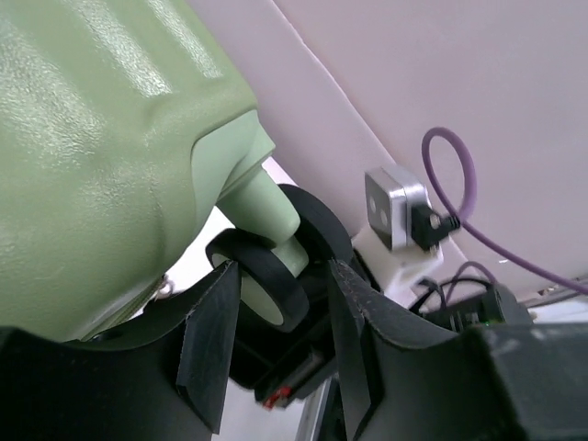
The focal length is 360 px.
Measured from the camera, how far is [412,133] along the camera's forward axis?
0.545 meters

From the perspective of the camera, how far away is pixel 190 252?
0.383m

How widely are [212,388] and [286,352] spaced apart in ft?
0.394

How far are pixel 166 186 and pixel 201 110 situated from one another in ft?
0.108

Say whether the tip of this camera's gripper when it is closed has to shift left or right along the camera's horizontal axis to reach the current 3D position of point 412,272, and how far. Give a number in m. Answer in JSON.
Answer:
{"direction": "right", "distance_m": 0.075}

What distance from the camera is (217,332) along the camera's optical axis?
0.104 metres

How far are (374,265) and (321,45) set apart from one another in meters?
0.401

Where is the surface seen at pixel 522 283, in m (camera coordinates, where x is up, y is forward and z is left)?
(-0.106, 0.652, -0.413)

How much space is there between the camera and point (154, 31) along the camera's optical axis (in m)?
0.124

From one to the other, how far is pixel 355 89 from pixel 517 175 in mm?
277

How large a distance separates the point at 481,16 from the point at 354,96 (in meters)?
0.186

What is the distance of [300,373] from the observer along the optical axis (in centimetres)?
20.6

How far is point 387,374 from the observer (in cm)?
5.3

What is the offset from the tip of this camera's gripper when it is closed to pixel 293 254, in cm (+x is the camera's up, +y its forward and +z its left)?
(0.1, 4.2, -0.4)

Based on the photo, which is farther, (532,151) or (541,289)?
(541,289)

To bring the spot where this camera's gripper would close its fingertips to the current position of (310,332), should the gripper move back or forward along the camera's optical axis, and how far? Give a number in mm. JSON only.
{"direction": "forward", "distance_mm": 57}

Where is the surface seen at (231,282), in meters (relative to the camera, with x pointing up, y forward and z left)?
(-0.020, 0.126, 0.023)

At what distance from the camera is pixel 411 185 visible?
0.211 metres

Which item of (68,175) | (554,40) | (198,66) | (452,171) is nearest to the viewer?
(68,175)

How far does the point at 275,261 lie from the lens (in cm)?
17.4

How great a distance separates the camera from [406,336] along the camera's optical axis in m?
0.069

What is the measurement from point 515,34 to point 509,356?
0.547m

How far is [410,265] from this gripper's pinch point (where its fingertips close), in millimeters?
97

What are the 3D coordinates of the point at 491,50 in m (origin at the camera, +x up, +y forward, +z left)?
(0.228, 0.461, -0.253)

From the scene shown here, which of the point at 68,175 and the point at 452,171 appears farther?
the point at 452,171

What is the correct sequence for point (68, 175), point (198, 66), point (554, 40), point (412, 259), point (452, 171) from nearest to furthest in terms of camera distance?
point (68, 175) → point (198, 66) → point (412, 259) → point (554, 40) → point (452, 171)

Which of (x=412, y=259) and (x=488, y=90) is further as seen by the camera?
(x=488, y=90)
